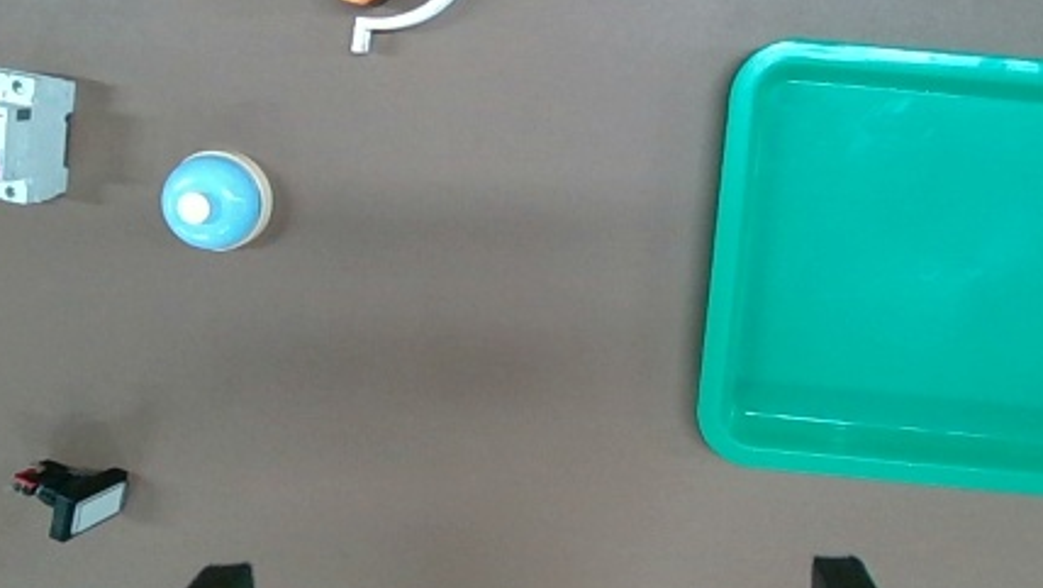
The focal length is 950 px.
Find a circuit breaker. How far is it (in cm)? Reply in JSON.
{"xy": [3, 132], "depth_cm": 54.0}
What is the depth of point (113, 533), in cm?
65.0
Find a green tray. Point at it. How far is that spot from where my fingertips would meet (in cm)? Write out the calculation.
Where the fingertips would meet: pixel (535, 577), depth ~ 16.4 cm
Green tray: pixel (995, 267), depth ~ 58.5 cm
Forward = object depth - fingertip depth = 58.5 - 16.4 = 42.1 cm
Right of the fingertips ~ 25.8 cm
Down from the fingertips ~ -3.9 cm
Total distance = sqrt(forward**2 + right**2 + down**2) = sqrt(42.1**2 + 25.8**2 + (-3.9)**2) = 49.5 cm
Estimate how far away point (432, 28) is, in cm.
58.0
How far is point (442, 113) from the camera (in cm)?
58.9
